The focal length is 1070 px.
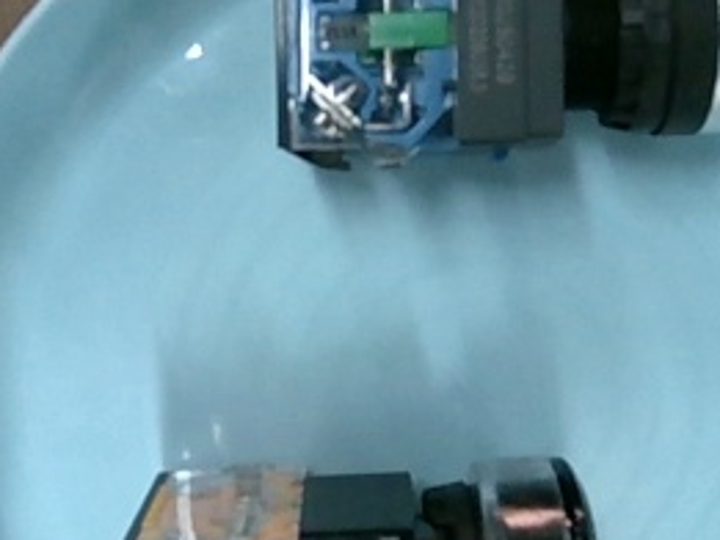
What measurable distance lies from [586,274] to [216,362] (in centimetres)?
6.3

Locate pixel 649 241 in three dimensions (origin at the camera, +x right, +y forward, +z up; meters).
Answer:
(0.048, 0.179, 0.005)

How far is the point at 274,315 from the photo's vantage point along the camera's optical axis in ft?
0.59

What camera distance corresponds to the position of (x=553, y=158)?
6.97 inches

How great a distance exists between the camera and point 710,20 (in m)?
0.15

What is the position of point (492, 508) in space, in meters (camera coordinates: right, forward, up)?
(0.019, 0.157, -0.034)

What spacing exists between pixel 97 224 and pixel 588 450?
0.297 ft

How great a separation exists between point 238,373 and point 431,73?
63 mm

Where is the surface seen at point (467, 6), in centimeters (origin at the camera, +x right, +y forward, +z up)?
(1.4, 14.5, 3.6)

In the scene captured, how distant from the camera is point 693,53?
5.80 inches

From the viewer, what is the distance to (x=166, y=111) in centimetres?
17.4

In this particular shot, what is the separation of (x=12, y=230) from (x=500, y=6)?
0.280 ft

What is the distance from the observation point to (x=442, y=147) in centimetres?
15.3

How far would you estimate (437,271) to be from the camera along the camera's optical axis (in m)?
0.18

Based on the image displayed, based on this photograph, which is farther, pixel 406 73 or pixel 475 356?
pixel 475 356

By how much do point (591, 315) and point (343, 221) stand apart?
0.04m

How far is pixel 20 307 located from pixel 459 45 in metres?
0.09

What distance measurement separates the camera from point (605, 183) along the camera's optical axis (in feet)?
0.58

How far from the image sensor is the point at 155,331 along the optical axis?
0.585 feet

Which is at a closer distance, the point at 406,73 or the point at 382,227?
the point at 406,73
